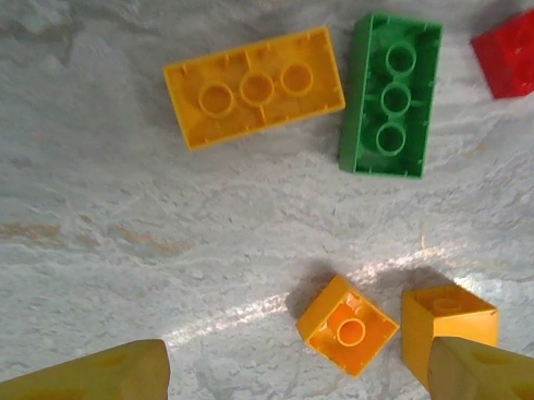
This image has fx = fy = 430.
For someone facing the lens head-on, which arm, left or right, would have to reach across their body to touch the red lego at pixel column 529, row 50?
right
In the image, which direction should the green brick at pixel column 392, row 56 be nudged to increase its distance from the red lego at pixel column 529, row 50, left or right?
left
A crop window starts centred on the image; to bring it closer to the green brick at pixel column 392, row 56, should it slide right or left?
right
